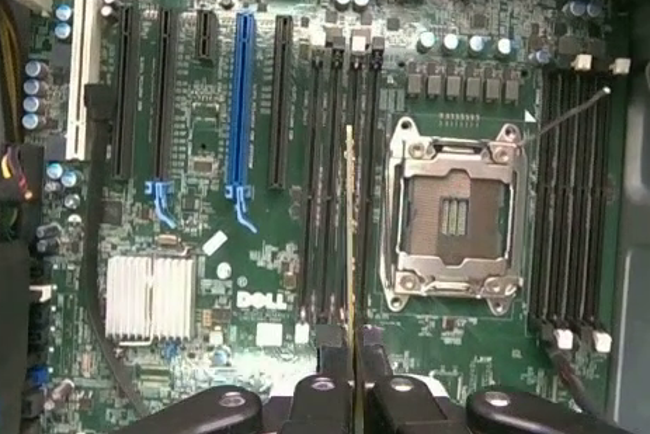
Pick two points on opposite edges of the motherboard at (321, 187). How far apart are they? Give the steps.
Real size ~ 30.7 cm
Endpoints: (44, 193), (619, 181)
Size in the image = sqrt((619 - 44)**2 + (193 - 181)**2) = 575 px
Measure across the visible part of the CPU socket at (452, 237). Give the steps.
Real size ~ 8.4 cm
Endpoints: (449, 297), (458, 140)
Size in the image = sqrt((458 - 449)**2 + (297 - 140)**2) = 157 px
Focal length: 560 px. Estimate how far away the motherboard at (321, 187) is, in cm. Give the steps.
Depth = focal length * real size / size in the image = 560 * 30.7 / 575 = 29.9 cm
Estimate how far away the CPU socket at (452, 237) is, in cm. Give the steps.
Depth = focal length * real size / size in the image = 560 * 8.4 / 157 = 30.0 cm
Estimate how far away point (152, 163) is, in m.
0.293
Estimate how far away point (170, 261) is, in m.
0.290
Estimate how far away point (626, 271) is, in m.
0.292
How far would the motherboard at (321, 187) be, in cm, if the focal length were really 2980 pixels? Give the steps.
Depth = focal length * real size / size in the image = 2980 * 30.7 / 575 = 159.1 cm
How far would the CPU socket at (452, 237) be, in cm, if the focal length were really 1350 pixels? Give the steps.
Depth = focal length * real size / size in the image = 1350 * 8.4 / 157 = 72.2 cm
